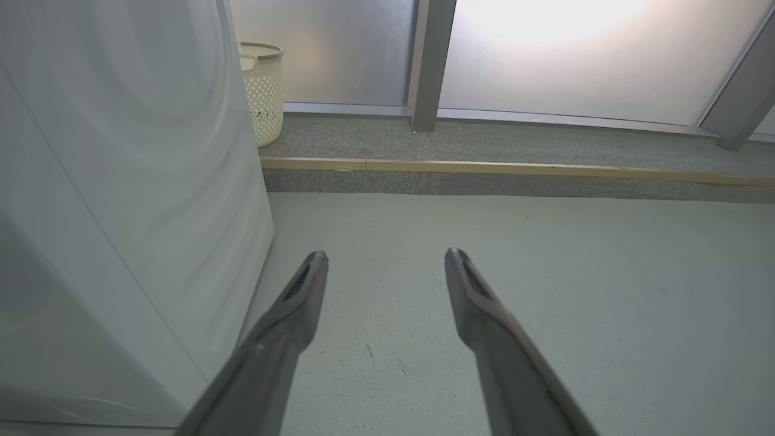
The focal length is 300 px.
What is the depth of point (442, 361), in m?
0.545
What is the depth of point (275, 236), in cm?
78.1
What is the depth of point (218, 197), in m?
0.452
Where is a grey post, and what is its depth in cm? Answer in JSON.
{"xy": [421, 95], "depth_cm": 101.1}
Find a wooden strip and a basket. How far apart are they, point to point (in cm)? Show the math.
Wooden strip: at (270, 162), depth ≈ 87.6 cm
Basket: at (267, 70), depth ≈ 75.8 cm
Difference in the image plane ≈ 21.8 cm
Depth difference = 87.6 - 75.8 = 11.8 cm
Total distance = √(difference in the image plane² + depth difference²) = √(21.8² + 11.8²) = 24.8 cm
